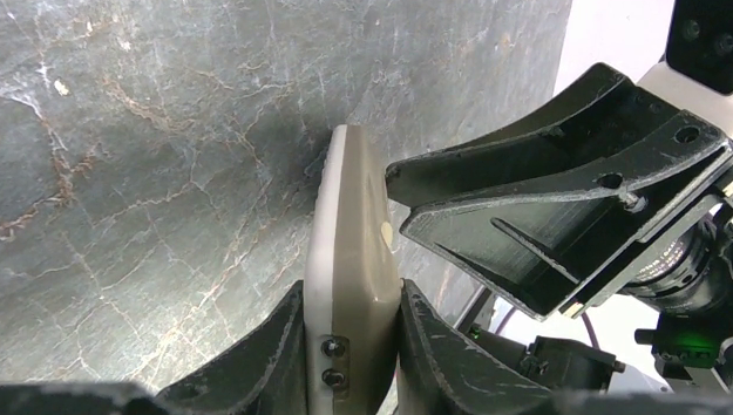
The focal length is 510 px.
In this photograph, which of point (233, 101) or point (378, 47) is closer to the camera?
point (233, 101)

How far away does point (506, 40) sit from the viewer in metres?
0.405

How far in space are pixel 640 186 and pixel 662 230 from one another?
31mm

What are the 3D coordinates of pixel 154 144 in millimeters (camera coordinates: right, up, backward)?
(-59, 17, -141)

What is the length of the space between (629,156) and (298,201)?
0.430ft

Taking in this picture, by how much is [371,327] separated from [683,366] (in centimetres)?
26.4

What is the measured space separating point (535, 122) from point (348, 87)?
0.085 metres

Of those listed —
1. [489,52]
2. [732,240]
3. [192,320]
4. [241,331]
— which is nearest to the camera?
[192,320]

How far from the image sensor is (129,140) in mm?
134

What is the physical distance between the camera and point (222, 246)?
17.6 centimetres

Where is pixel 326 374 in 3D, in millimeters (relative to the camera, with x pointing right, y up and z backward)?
(-9, -36, -107)

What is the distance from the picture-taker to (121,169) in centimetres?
13.4

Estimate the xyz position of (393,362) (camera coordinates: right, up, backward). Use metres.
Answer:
(0.006, -0.036, -0.117)

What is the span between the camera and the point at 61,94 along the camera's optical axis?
116mm

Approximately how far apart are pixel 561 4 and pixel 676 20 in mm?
359

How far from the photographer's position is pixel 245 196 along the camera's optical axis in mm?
181

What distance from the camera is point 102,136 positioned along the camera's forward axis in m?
0.127

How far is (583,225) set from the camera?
0.210 meters

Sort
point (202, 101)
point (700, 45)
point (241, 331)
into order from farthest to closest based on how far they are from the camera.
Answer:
1. point (700, 45)
2. point (241, 331)
3. point (202, 101)

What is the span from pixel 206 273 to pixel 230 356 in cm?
9.0

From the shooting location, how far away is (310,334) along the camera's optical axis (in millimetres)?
107

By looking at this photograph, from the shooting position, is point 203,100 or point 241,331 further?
point 241,331
